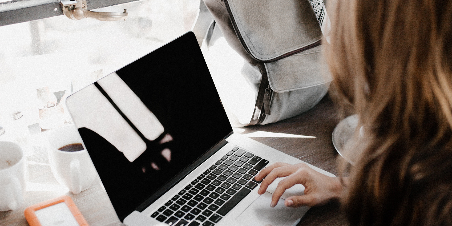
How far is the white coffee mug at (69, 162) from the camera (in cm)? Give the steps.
Edge pixels: (55, 129), (83, 190)
Actual size ≈ 12.6 cm
Apparent size = sqrt((83 - 55)^2 + (190 - 129)^2) = 67 px
Focal length ≈ 340 px
Depth = focal length * actual size / apparent size = 340 * 12.6 / 67 = 63.9 cm
